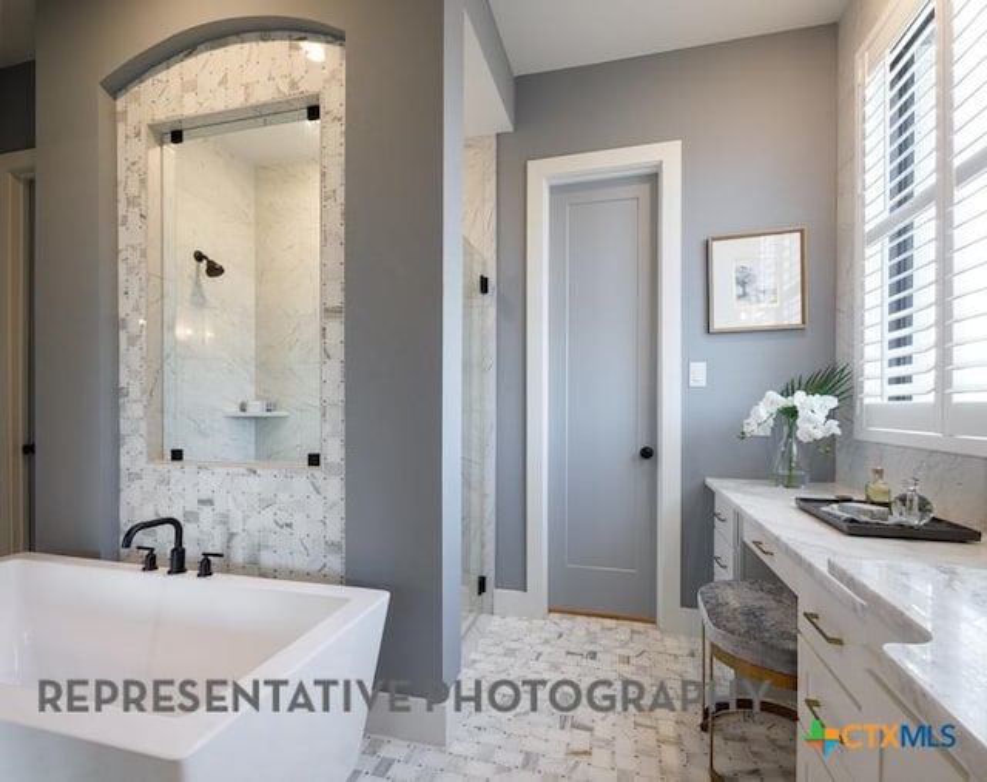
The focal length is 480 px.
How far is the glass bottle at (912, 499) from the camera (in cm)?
134.8
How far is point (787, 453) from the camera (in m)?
2.064
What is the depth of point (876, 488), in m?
1.601
